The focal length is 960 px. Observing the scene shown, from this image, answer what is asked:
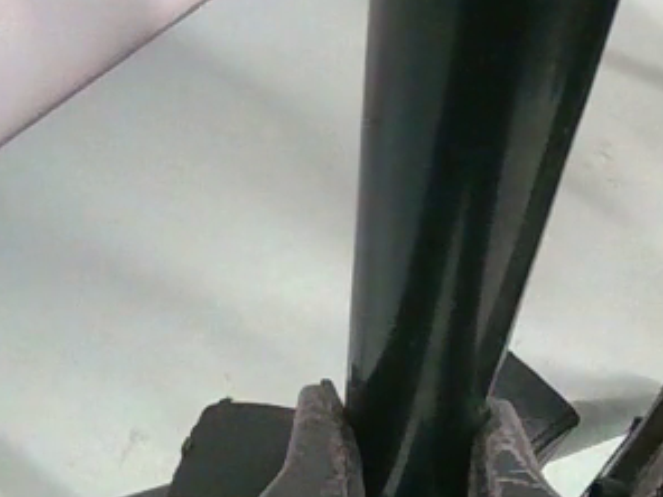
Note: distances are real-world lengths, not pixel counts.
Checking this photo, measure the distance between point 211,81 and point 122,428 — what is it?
0.216m

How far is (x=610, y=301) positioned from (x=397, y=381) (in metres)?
0.407

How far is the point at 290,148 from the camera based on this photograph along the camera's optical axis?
1.753ft

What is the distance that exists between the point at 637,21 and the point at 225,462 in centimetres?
53.9

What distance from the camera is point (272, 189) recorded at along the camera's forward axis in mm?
517

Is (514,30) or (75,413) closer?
(514,30)

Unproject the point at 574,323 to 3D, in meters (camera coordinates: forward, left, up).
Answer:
(0.472, -0.123, -0.038)

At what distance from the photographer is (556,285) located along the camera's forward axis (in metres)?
0.486

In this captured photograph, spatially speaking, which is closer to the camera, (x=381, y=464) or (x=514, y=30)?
(x=514, y=30)

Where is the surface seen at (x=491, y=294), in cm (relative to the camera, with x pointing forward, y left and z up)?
(8.5, -1.4, -0.4)

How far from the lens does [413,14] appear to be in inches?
2.55

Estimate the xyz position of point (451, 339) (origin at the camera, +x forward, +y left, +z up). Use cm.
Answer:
(9.0, -1.1, -0.9)

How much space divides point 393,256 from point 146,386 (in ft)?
1.248

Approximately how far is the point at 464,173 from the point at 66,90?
50.8 cm

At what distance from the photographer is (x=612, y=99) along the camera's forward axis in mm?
568

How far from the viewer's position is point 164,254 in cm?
49.2

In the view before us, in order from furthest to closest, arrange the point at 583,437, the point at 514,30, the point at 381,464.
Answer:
the point at 583,437, the point at 381,464, the point at 514,30

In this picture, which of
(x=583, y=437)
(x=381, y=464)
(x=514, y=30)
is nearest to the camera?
(x=514, y=30)

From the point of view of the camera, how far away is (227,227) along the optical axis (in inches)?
19.76

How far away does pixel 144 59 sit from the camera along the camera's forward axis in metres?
0.568

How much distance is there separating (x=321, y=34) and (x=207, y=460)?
0.465 m

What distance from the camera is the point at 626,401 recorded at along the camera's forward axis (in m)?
0.445

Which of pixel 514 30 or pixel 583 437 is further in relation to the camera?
pixel 583 437
